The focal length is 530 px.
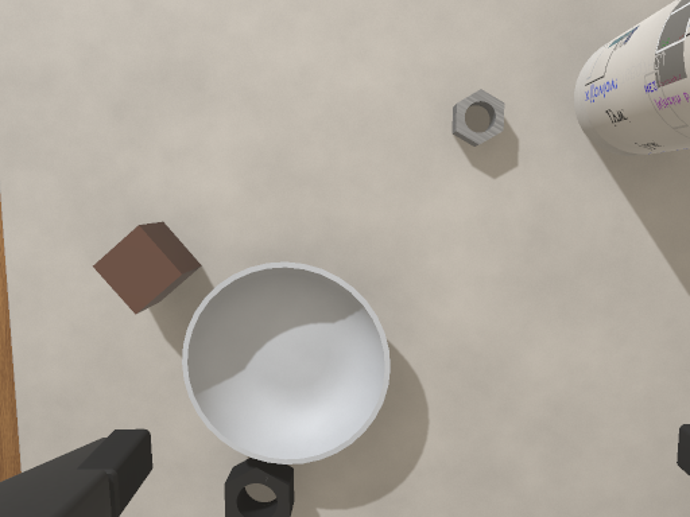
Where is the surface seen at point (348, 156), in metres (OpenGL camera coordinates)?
(0.002, 0.059, -0.307)

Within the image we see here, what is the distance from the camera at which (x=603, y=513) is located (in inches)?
12.89

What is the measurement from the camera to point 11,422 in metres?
1.294

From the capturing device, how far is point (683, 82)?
7.84 inches

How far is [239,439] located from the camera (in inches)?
11.97

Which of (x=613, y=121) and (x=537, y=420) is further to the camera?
(x=537, y=420)

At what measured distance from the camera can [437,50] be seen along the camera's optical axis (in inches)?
11.74

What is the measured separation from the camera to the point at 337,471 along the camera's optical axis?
331 mm

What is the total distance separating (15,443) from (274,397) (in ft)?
4.248

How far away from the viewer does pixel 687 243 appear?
305 mm

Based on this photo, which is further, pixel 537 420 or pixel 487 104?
pixel 537 420

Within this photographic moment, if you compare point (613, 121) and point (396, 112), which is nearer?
point (613, 121)

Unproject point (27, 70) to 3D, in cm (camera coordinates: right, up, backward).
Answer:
(-18.4, 10.9, -30.9)

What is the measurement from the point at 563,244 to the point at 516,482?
0.489 ft

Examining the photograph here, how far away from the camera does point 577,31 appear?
0.294 meters

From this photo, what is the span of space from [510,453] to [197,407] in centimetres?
18.9

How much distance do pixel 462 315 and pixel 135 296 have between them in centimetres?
18.6

